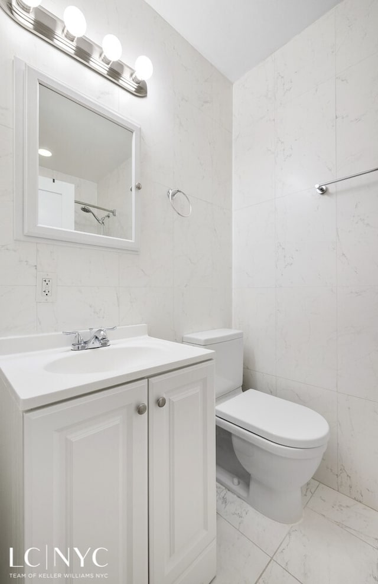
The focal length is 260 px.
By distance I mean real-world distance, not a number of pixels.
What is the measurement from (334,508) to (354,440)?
331 millimetres

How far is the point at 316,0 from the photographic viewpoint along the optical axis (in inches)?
52.7

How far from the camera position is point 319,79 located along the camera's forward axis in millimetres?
1431

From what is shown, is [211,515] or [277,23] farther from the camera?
[277,23]

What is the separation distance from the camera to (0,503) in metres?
0.81

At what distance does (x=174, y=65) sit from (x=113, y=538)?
83.3 inches

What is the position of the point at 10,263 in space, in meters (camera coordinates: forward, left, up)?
(0.93, 0.64, 0.10)

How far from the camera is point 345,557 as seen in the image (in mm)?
1013

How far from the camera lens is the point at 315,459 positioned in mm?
1067

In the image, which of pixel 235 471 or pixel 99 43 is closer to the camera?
pixel 99 43

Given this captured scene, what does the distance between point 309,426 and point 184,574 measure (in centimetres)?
70

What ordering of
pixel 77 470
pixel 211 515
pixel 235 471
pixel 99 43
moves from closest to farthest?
1. pixel 77 470
2. pixel 211 515
3. pixel 99 43
4. pixel 235 471

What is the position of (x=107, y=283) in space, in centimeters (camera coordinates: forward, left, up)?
(118, 38, 4)

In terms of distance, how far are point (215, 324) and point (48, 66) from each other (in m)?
1.50

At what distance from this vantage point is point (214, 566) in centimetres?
94

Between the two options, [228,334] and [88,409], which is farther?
[228,334]

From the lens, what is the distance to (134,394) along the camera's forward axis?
2.31ft

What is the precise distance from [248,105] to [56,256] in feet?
5.42

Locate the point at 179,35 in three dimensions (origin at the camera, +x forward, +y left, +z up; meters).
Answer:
(1.51, 0.05, 1.51)

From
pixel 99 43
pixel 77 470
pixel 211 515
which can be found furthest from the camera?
pixel 99 43

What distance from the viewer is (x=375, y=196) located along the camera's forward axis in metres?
1.24

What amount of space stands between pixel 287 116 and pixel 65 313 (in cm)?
168

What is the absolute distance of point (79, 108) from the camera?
3.61ft
